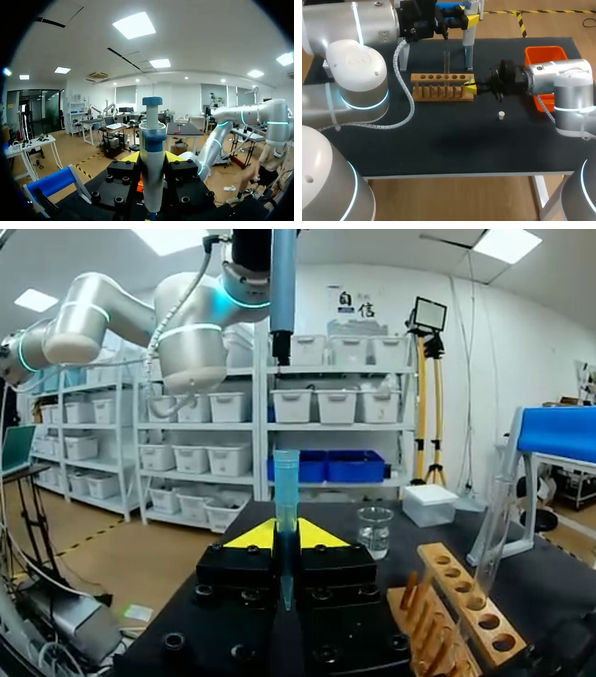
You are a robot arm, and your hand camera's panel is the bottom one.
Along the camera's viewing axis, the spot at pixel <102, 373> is 1.97 metres out.
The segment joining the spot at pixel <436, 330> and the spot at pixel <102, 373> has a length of 3.02 metres.
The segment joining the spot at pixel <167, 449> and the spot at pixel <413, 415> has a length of 2.18 metres.
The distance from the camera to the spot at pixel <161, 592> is 1.21 metres.
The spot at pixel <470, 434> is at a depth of 2.21 metres.
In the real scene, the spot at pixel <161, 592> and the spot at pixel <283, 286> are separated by 1.65 metres, point to point.
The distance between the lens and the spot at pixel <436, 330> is 1.53 metres.
